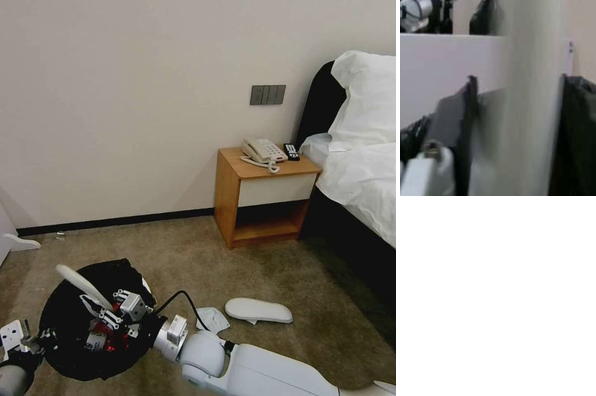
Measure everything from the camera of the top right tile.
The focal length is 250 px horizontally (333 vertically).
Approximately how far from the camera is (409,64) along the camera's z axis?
2.131 ft

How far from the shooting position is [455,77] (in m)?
0.732

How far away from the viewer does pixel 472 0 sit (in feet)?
5.469

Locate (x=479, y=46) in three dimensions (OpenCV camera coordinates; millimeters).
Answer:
(-56, -115, 759)

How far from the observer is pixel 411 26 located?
1022 millimetres

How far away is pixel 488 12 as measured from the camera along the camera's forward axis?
1446 mm

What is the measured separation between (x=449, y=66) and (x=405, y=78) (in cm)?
12.3

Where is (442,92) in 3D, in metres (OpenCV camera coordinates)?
(-0.155, -0.012, 0.716)

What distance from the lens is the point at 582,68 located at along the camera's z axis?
39.59 inches

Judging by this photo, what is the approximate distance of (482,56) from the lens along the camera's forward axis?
77.2cm

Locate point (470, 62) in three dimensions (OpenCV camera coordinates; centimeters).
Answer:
(-8.1, -7.8, 75.1)

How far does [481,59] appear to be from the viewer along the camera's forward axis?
0.772 meters

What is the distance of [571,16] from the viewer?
3.376 feet
